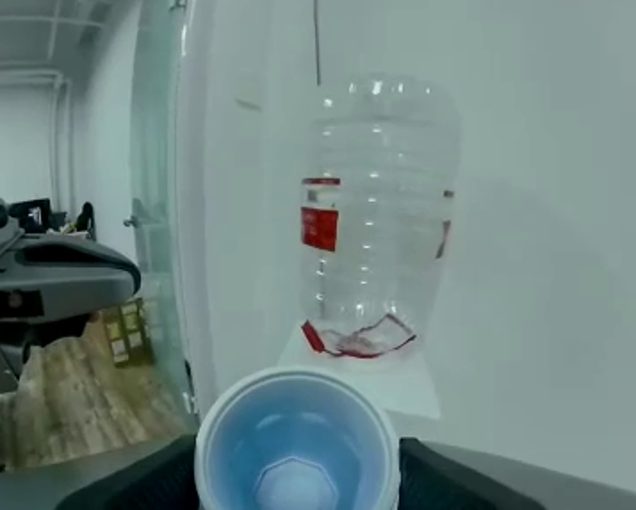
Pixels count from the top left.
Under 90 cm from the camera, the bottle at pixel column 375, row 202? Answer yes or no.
Yes.
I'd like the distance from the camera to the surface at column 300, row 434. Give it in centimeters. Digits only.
9.0
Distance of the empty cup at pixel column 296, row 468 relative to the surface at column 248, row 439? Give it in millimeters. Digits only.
23
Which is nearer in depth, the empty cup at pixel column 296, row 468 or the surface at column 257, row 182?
empty cup at pixel column 296, row 468
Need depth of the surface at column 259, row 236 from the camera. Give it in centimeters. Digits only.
90.5
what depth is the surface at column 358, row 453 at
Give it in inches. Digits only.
3.1
